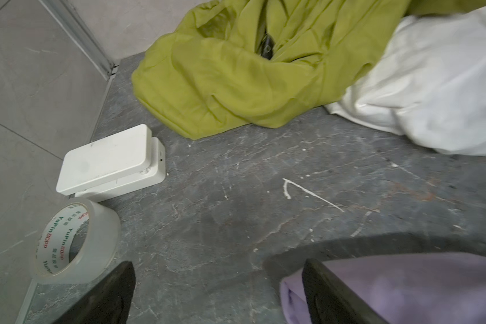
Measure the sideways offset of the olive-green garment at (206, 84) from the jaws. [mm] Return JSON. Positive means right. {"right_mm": -14}
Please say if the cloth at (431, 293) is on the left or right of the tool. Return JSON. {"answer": "right"}
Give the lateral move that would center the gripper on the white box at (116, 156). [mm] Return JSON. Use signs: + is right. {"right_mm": -138}
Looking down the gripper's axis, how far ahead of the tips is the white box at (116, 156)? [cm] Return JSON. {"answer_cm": 18.3}
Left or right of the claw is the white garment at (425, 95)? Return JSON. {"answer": "right"}
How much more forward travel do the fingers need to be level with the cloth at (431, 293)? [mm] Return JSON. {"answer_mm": 9}
